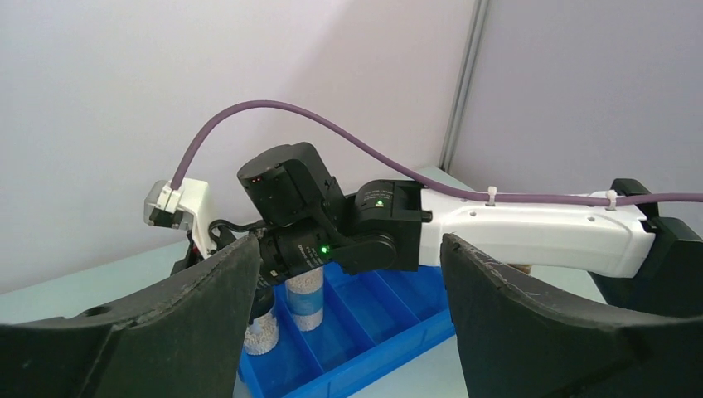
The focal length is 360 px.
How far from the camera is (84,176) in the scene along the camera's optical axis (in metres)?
0.589

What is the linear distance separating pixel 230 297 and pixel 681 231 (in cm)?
33.1

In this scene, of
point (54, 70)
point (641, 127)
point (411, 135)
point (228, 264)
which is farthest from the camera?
point (411, 135)

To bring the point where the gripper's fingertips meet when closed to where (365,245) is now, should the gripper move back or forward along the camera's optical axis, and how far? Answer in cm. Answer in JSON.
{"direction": "forward", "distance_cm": 14.9}

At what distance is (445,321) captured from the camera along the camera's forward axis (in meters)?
0.535

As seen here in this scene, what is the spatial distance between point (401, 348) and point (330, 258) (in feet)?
0.830

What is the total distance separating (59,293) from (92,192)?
18.3 cm

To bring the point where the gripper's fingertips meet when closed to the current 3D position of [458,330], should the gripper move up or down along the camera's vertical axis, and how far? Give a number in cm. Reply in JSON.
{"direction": "down", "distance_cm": 2.9}

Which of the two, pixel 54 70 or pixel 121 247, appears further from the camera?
pixel 121 247

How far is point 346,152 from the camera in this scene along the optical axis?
0.887 meters

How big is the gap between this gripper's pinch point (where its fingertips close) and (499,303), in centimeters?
7.0

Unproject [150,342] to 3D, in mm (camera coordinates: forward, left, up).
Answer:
(67, 38, -27)

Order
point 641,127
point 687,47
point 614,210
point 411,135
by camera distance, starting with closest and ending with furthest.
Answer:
point 614,210 < point 687,47 < point 641,127 < point 411,135

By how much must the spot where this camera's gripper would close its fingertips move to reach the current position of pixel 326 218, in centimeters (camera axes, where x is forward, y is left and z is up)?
(15.6, 2.2, 0.2)

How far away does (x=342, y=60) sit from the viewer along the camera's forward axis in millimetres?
755

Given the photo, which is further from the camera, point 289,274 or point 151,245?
point 151,245

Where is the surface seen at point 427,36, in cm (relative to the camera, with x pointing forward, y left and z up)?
(85.1, -17.7, 39.2)

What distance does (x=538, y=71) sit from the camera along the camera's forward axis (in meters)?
0.827

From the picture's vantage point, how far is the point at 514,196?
31.4 centimetres

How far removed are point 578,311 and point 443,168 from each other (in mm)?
1097

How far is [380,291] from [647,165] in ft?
1.927

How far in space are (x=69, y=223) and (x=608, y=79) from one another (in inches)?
41.55

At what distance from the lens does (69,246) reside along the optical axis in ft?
2.063

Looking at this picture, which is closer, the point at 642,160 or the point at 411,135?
the point at 642,160

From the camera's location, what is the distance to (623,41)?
680 millimetres

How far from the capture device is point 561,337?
0.065 m

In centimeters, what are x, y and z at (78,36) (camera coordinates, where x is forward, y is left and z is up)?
(49.9, 38.9, 23.2)
